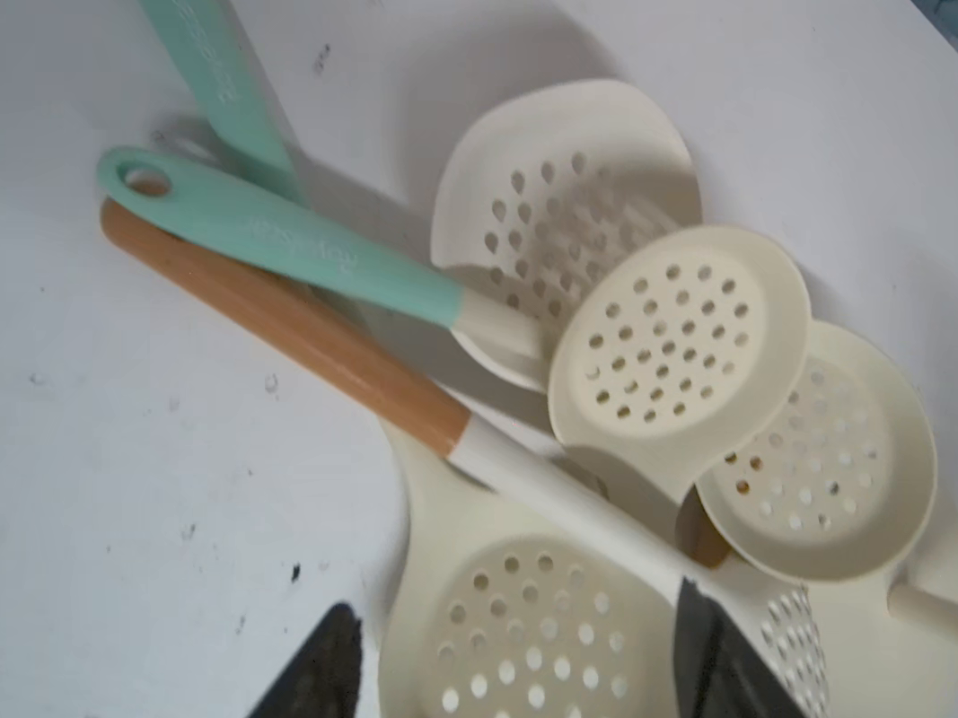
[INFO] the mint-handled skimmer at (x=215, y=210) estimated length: 6 in
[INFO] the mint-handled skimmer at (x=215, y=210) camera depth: 7 in
